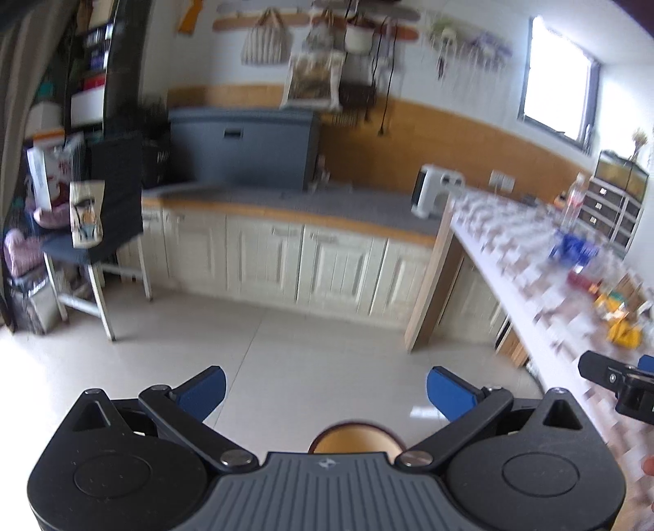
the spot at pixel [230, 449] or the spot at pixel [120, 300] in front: The spot at pixel [230, 449]
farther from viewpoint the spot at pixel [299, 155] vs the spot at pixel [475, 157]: The spot at pixel [475, 157]
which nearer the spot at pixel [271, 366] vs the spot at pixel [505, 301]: The spot at pixel [505, 301]
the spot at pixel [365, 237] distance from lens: 1.21m
